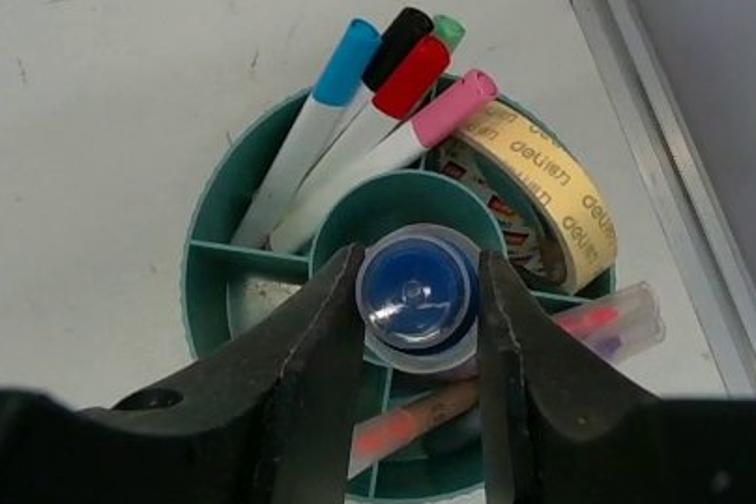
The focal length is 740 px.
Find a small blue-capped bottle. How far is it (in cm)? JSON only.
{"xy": [418, 295], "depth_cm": 13.4}
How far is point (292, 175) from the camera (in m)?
0.266
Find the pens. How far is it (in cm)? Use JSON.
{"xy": [356, 128], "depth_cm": 25.5}
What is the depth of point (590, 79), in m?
0.379
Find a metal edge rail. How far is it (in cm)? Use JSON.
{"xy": [622, 55], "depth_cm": 40.1}
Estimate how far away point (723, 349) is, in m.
0.363
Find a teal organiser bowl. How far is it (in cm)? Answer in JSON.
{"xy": [223, 291], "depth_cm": 27.5}
